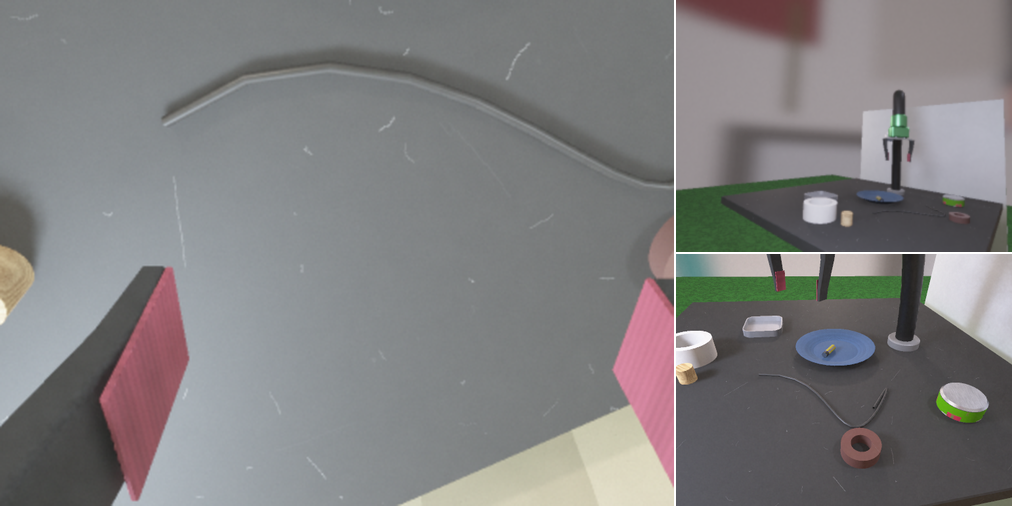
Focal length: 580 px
Q: quick q: pixel x=250, y=438 under 20 centimeters from the cam? Return a boolean.
A: false
Q: Pixel x=299, y=302 vs pixel x=214, y=20, which is nearer the lens?
A: Pixel x=214, y=20 is nearer.
Q: Pixel x=333, y=458 nearer to the lens than pixel x=7, y=322? Return a boolean.
A: false
Q: Taking pixel x=213, y=20 as the closer one, how much farther is pixel x=362, y=207? No need to be exact.
A: 5 centimeters more distance.
Q: I need the actual distance from pixel x=7, y=322 to pixel x=213, y=20, not the on-screen one. No need to be exact.
A: Somewhere around 24 centimeters.
